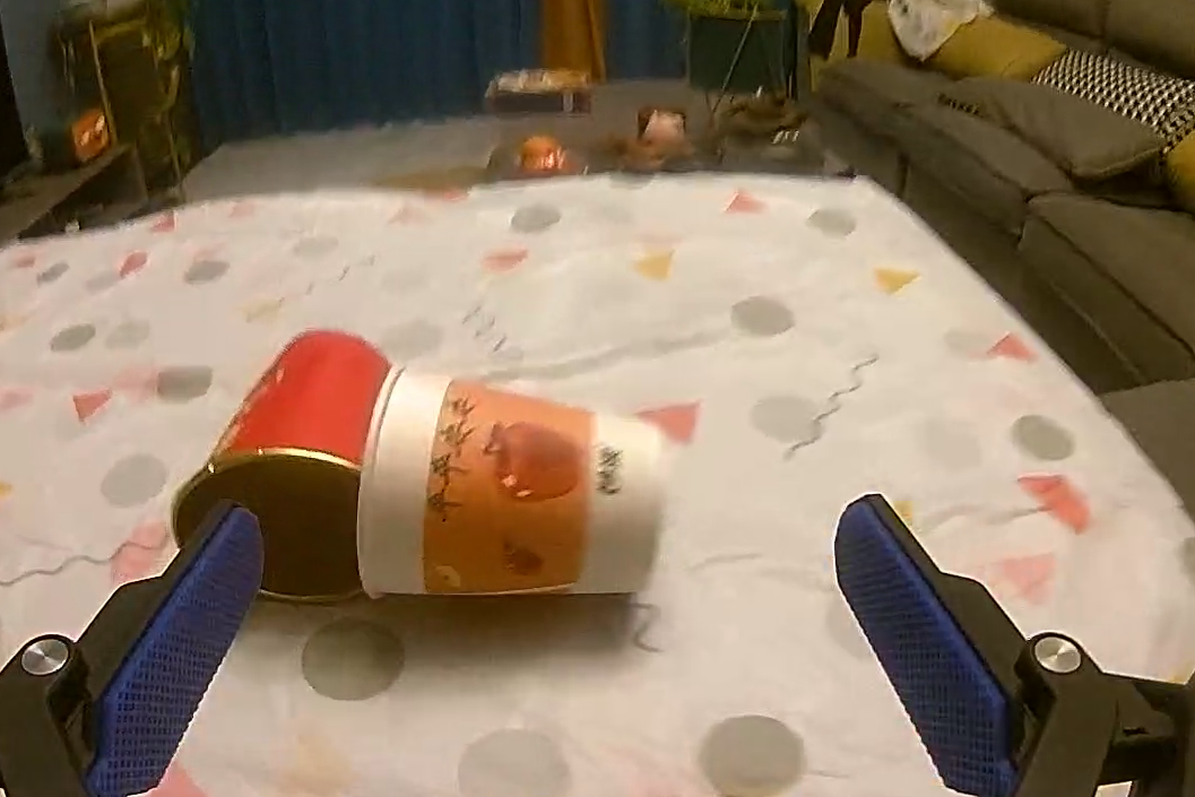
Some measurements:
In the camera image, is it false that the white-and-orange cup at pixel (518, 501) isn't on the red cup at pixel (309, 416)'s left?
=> No
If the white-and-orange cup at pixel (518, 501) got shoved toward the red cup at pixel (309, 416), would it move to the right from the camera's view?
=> No
